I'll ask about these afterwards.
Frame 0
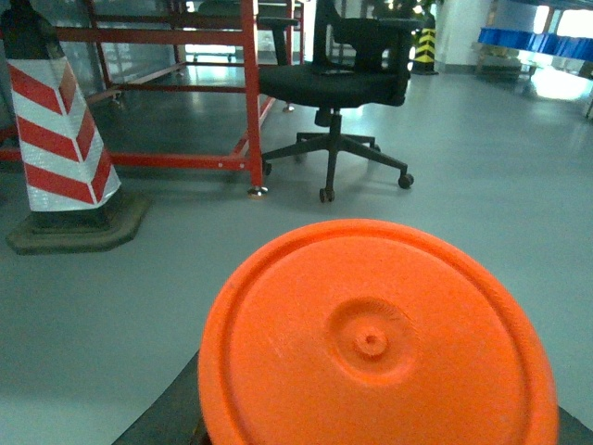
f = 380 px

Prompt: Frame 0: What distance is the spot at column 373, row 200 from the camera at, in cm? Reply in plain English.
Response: The distance from the camera to the spot at column 373, row 200 comes out to 144.5 centimetres.

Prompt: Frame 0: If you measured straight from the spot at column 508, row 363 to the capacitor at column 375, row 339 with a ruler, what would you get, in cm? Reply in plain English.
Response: Taking depth into account, the spot at column 508, row 363 and the capacitor at column 375, row 339 are 2.2 centimetres apart.

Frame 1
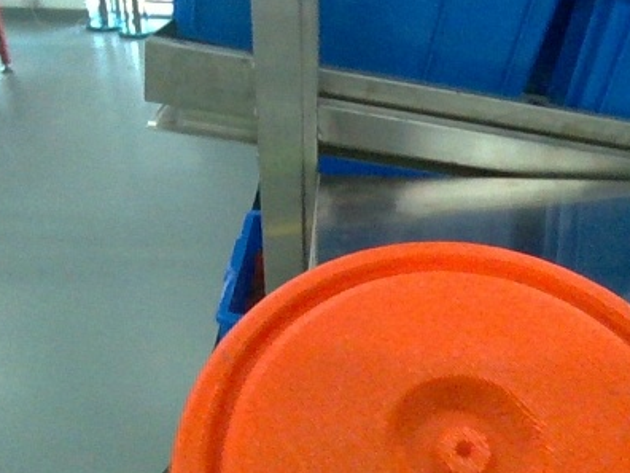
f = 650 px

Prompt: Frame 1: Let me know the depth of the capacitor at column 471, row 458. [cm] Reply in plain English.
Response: The capacitor at column 471, row 458 lies at roughly 6.4 centimetres from the camera.

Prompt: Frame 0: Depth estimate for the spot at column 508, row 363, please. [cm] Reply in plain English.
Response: In camera coordinates, the spot at column 508, row 363 has a depth of 6.1 centimetres.

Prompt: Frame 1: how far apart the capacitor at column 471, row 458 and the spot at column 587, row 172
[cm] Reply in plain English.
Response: The distance of the capacitor at column 471, row 458 from the spot at column 587, row 172 is about 72.0 centimetres.

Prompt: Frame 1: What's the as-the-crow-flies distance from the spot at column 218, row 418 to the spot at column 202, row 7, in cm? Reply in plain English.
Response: The distance separating the spot at column 218, row 418 and the spot at column 202, row 7 is roughly 74.8 centimetres.

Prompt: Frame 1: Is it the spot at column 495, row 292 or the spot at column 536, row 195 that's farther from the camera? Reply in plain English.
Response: Between the spot at column 495, row 292 and the spot at column 536, row 195, the greater distance from the camera belongs to the spot at column 536, row 195.

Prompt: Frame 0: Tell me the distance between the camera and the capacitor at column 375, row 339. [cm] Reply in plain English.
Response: The capacitor at column 375, row 339 appears at a camera distance of 6.3 centimetres.

